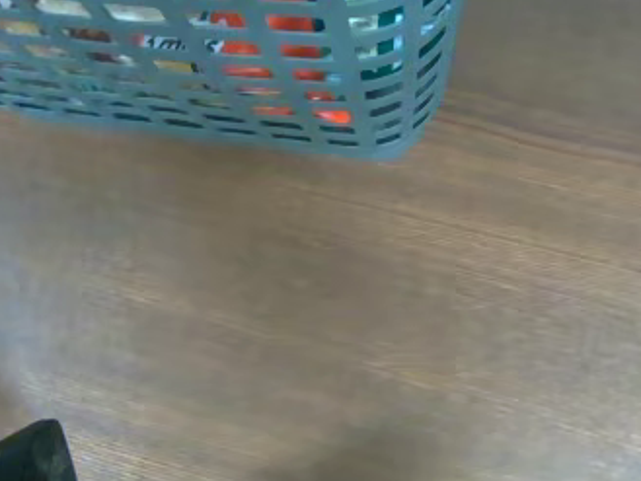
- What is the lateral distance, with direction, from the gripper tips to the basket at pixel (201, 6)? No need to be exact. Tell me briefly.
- Best guess: 78 millimetres left.
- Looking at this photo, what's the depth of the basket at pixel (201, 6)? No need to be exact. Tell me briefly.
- Its depth is about 259 millimetres.
